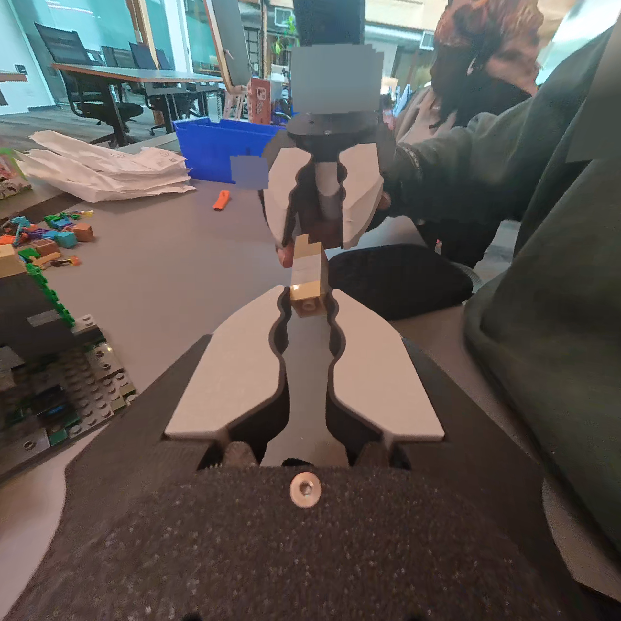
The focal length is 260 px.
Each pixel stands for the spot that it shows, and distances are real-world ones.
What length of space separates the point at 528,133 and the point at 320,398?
0.351m

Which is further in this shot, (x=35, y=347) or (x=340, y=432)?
(x=35, y=347)

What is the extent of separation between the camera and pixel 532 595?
0.125 ft

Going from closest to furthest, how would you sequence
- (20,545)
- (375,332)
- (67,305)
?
1. (375,332)
2. (20,545)
3. (67,305)

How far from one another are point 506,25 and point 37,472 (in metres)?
1.049

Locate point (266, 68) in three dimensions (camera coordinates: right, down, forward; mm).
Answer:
(-831, -4550, 4903)

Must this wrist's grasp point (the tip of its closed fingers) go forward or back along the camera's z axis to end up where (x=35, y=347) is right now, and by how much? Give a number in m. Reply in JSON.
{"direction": "forward", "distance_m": 0.049}

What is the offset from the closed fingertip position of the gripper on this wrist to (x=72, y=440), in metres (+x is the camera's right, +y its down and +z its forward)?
(-0.148, 0.091, 0.020)

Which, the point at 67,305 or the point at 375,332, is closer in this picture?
the point at 375,332

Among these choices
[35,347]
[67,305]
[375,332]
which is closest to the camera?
[375,332]

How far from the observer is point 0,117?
143.54 inches

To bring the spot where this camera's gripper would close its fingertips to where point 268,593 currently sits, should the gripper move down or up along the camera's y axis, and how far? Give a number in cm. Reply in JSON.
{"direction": "down", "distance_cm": 5.0}

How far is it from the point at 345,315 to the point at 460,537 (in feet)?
0.236

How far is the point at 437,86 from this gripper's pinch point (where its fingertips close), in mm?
925

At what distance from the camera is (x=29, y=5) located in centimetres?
369.5

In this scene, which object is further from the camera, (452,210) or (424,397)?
(452,210)

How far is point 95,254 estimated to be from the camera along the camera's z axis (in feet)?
1.035

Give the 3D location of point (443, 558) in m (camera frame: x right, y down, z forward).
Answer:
(0.021, 0.039, 0.041)

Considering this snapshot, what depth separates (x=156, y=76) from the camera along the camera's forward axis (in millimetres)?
2500

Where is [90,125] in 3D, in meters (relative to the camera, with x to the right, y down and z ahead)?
(-3.205, -2.701, 3.793)

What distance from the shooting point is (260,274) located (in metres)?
0.322

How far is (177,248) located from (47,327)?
0.183 metres

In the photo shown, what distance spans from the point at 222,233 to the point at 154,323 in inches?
7.70

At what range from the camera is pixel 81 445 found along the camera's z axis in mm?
163

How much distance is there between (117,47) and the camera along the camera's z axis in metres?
4.140

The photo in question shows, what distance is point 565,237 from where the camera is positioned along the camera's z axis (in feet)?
0.656
